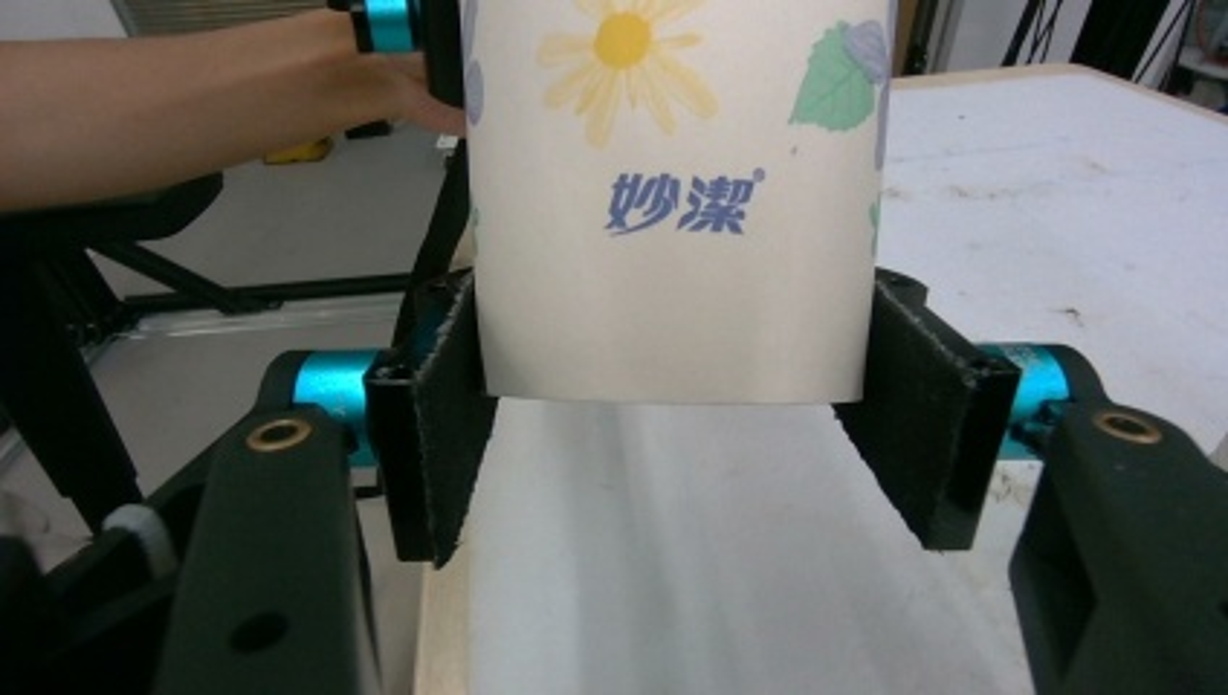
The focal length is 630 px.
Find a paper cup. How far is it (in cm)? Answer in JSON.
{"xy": [679, 117], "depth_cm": 7.6}
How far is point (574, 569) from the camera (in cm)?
18.7
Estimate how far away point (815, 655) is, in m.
0.162
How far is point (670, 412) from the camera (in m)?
0.238
